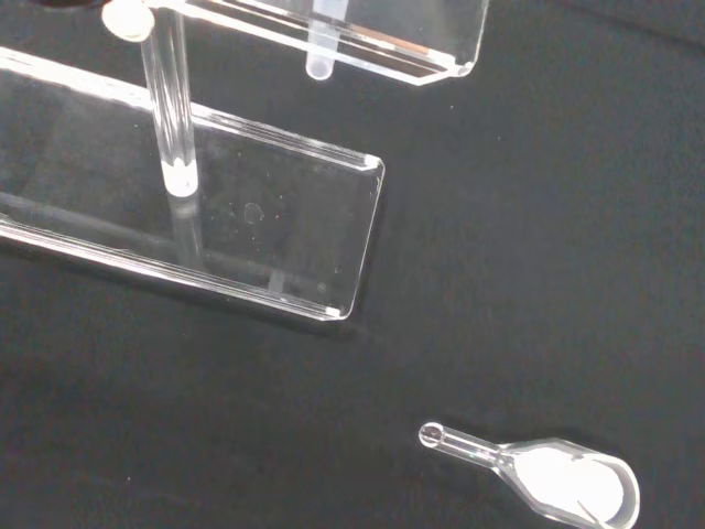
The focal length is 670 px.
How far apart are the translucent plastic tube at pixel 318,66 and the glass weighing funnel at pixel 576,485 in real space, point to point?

roughly 0.225 m

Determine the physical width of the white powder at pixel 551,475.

roughly 0.024 m

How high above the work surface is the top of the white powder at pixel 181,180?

roughly 0.032 m

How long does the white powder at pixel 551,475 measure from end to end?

roughly 0.054 m

